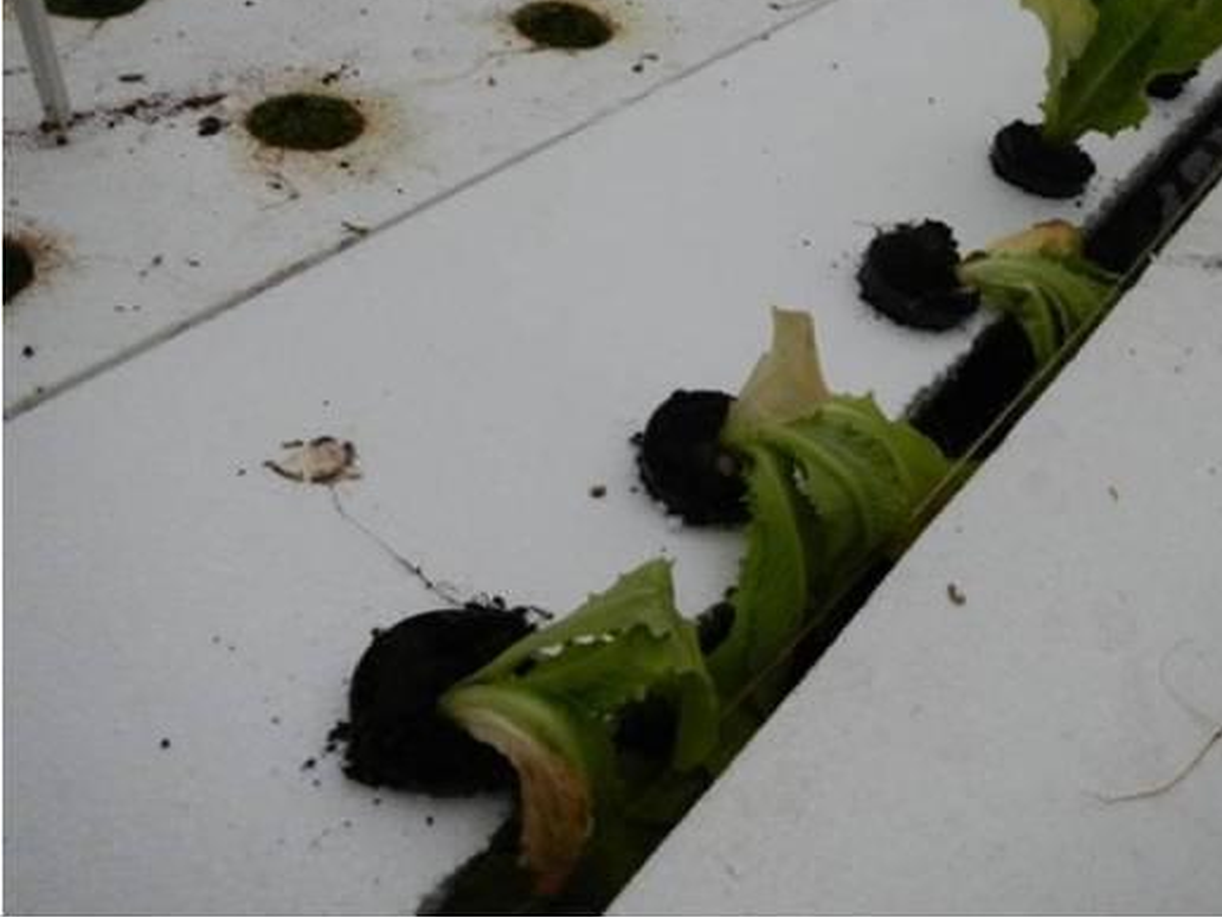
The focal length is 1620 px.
true distance the young lettuce seedling near (813,505) to the soil debris near (316,460) = 13 cm
